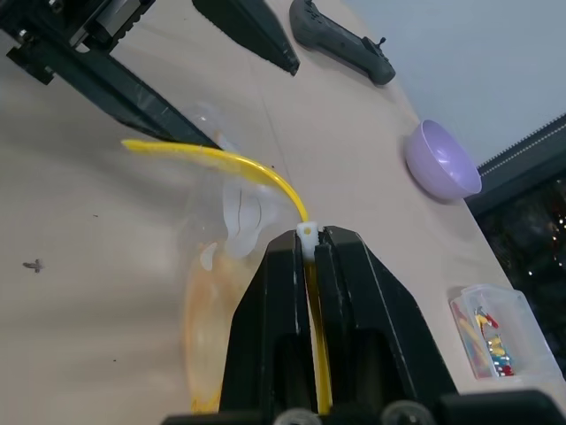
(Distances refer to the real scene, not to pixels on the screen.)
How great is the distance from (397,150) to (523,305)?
0.923ft

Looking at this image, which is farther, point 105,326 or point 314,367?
point 105,326

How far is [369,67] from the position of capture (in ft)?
1.911

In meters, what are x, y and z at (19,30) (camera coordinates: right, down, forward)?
(-0.097, -0.068, 0.128)

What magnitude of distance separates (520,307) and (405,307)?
0.526 metres

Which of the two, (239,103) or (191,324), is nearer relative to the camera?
(191,324)

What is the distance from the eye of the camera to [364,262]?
0.238ft

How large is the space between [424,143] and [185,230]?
385 millimetres

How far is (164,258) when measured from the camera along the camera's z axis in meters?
0.223

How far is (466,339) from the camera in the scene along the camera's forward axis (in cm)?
39.6

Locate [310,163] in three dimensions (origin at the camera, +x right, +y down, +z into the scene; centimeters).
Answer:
(3.4, -5.2, 37.8)

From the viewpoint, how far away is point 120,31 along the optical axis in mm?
138

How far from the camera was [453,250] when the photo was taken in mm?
495

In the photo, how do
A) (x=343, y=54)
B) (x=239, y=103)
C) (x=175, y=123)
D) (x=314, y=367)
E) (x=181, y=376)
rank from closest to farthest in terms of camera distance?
1. (x=314, y=367)
2. (x=175, y=123)
3. (x=181, y=376)
4. (x=239, y=103)
5. (x=343, y=54)

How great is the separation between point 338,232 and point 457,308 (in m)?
0.402

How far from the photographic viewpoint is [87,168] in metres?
0.220

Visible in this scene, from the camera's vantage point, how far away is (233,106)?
0.342 metres

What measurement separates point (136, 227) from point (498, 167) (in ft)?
2.343

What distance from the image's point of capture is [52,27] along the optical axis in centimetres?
12.8

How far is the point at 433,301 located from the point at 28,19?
1.382ft

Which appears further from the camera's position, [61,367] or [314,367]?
[61,367]

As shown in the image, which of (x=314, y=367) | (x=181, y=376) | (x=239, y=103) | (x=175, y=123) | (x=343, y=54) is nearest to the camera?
(x=314, y=367)

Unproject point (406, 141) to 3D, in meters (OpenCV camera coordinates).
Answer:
(0.214, -0.118, 0.584)
